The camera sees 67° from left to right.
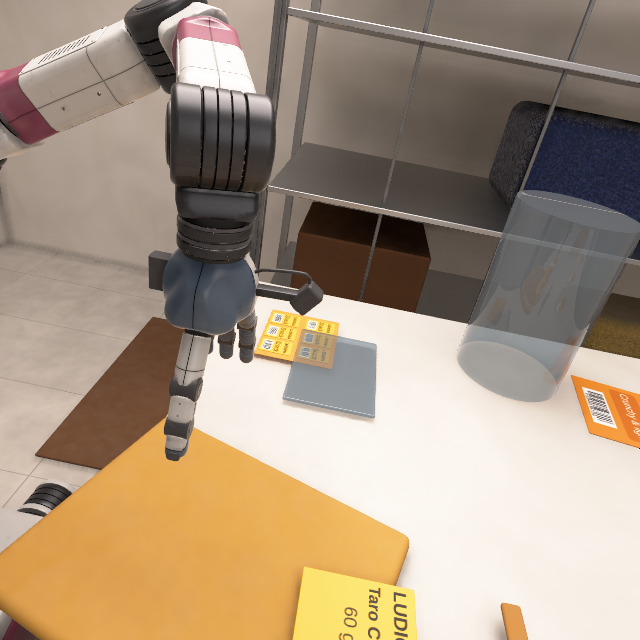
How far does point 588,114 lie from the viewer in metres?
1.69

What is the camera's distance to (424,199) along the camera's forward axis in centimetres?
162.5

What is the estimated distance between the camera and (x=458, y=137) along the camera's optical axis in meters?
2.29

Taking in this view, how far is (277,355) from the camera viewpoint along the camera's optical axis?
1.04 meters

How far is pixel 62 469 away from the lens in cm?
158.2

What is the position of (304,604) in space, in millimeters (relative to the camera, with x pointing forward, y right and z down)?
(566, -18, 334)

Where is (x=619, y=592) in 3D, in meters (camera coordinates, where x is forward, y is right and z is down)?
(0.696, 0.432, 0.393)

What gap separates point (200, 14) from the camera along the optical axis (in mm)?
483

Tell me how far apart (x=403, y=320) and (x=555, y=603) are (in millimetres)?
742

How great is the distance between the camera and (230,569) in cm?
60.2

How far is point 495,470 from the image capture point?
0.86 meters

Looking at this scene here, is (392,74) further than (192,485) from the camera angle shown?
Yes

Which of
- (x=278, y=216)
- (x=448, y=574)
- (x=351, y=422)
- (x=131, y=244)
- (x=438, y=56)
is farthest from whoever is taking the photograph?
(x=131, y=244)

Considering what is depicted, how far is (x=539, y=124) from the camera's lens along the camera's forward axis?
151.4cm

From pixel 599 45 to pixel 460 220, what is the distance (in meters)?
1.28

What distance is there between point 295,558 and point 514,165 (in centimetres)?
151.4

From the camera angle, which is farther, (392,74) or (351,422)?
(392,74)

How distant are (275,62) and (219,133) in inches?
45.15

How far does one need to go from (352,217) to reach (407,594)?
153.3 centimetres

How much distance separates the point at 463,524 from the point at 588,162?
126.8 cm

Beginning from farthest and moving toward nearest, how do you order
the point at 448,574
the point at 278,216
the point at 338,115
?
the point at 278,216 → the point at 338,115 → the point at 448,574

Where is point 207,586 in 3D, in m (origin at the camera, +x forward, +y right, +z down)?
(0.580, -0.135, 0.320)

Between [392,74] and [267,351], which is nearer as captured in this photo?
[267,351]
